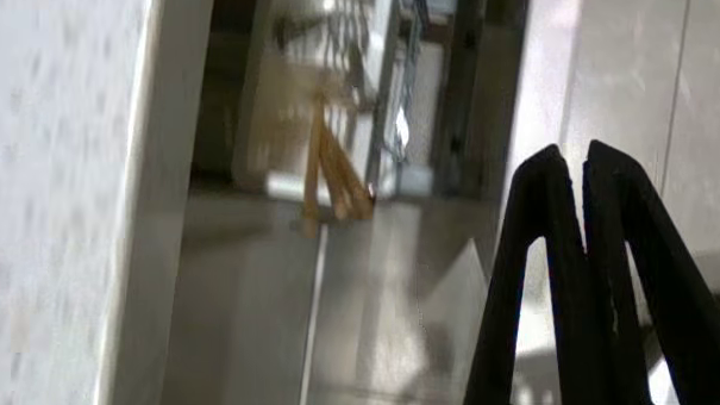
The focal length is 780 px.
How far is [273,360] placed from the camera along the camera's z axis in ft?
1.723

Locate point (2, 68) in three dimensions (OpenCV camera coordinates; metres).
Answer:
(-0.093, -0.036, 0.229)

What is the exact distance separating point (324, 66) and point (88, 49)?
0.269 m

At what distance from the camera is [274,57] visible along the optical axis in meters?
0.494

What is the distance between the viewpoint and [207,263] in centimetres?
38.7

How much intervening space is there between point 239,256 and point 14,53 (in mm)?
218

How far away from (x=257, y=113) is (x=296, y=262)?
127mm

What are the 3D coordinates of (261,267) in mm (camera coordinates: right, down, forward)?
(-56, 39, 478)

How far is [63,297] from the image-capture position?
22.4 cm

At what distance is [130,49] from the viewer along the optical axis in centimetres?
22.5

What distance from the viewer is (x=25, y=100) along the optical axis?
228 millimetres

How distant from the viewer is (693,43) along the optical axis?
99.8 cm

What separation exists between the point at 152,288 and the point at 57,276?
0.029 m

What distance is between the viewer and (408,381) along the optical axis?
3.437ft

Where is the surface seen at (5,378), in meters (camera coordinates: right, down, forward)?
(-0.092, 0.047, 0.225)

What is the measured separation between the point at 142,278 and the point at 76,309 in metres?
0.020

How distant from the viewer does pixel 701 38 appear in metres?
0.997
